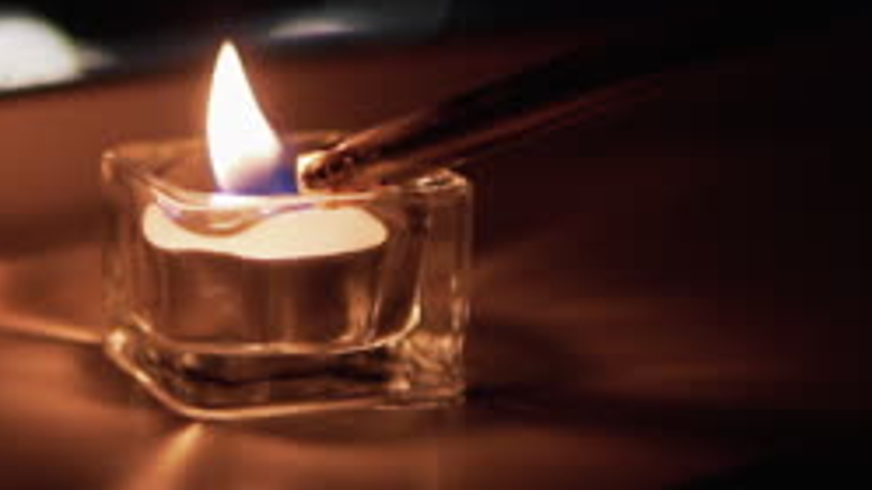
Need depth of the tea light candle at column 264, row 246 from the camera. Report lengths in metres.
0.349 metres
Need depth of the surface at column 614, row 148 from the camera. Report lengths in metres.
0.486 metres
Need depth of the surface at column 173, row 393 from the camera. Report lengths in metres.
0.356 metres
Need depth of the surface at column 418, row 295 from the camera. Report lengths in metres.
0.358 metres
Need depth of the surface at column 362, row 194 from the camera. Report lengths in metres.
0.350 metres
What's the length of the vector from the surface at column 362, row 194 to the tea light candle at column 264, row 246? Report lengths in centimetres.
1.5 centimetres
